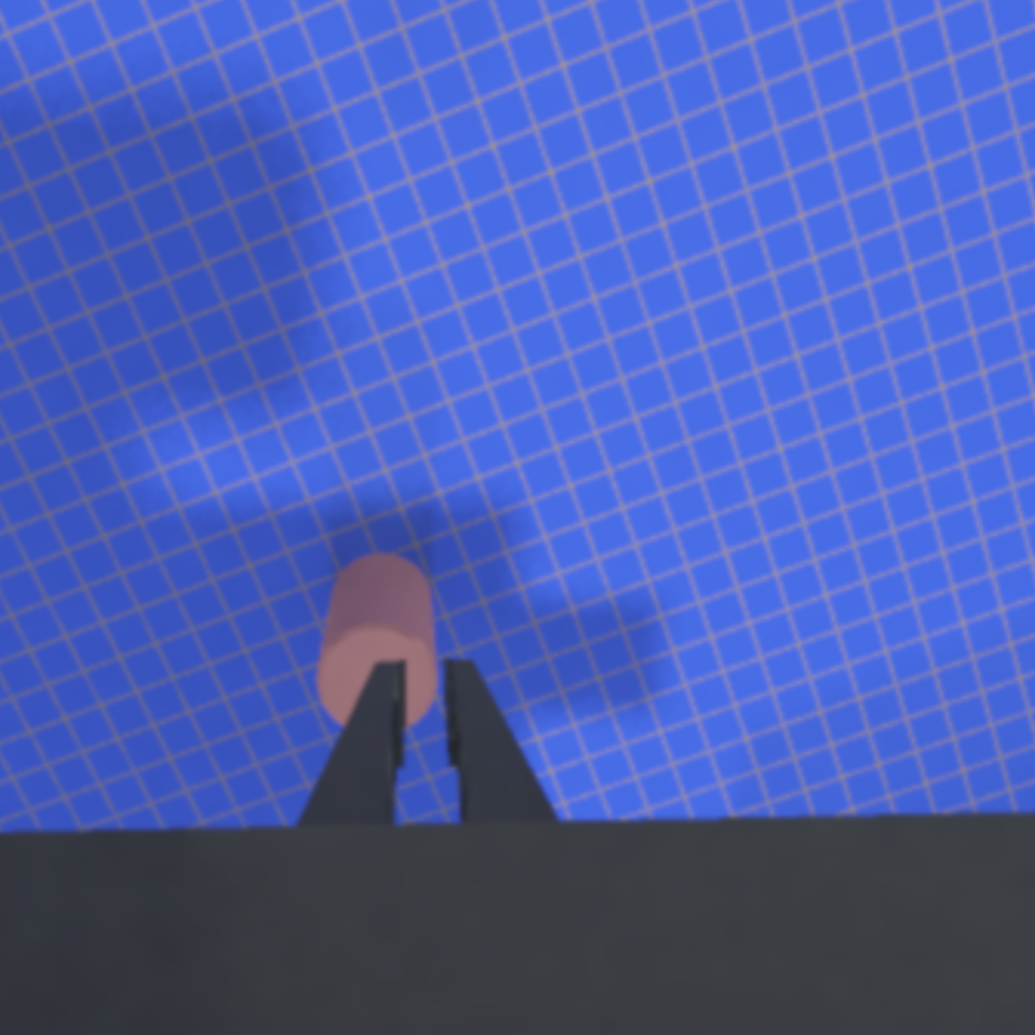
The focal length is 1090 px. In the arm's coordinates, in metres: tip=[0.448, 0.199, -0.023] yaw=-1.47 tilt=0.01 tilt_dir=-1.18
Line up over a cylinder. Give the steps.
Cylinder: at (377, 629)
Where the gripper would land: (418, 545)
Gap right in the image ≈ -0.007 m
Gap up in the image ≈ -0.001 m
Image right, in the arm's axes = (cos(yaw), sin(yaw)) = (cos(-1.47), sin(-1.47)) = (0.101, -0.995)
Image up, in the arm's axes = (-sin(yaw), cos(yaw)) = (0.995, 0.101)
Move = gap right · image right + gap up · image up = -0.007 · (0.101, -0.995) + (-0.001) · (0.995, 0.101) = (-0.002, 0.007) m
New position = tip + move = (0.448, 0.199) + (-0.002, 0.007) = (0.446, 0.206) m
Length of the move = √((-0.002)² + 0.007²) = 0.007 m
Lined up already (within 0.02 m)? 0.007 < 0.02, so yes
